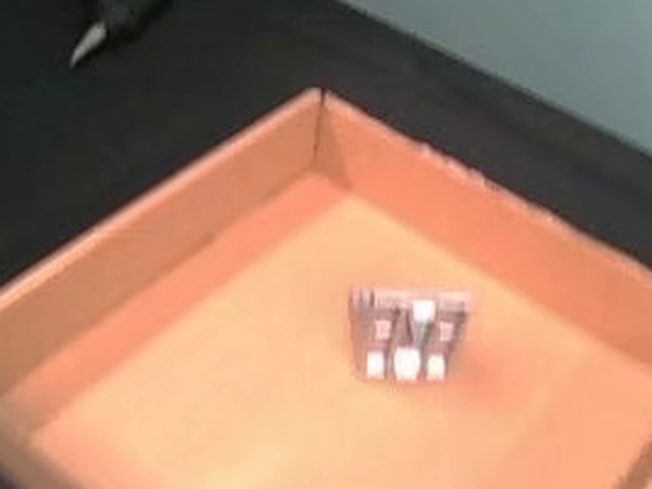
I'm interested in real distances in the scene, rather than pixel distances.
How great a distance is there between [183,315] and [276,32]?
0.686 feet

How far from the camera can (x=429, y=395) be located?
35.2cm

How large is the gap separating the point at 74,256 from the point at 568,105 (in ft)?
1.926

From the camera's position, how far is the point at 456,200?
395mm

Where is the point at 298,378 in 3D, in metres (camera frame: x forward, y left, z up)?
(0.350, 0.011, -0.049)

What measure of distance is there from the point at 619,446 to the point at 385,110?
20.4 cm

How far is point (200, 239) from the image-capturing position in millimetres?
390

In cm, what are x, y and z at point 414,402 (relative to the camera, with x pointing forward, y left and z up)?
(35.0, -3.2, -5.7)

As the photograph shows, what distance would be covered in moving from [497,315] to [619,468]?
0.076 m

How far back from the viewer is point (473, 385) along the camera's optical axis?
0.359 m

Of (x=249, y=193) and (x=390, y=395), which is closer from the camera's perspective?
(x=390, y=395)

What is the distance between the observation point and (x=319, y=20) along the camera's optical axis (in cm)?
53.0

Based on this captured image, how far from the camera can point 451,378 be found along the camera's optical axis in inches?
14.16

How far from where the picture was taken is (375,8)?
902mm

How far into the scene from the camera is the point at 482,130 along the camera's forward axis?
475 millimetres

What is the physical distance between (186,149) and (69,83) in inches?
2.98

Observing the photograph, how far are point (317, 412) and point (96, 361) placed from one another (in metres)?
0.082

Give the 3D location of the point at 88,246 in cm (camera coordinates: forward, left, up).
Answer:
(33.3, 8.4, -0.1)

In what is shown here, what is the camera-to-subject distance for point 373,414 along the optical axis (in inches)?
13.52
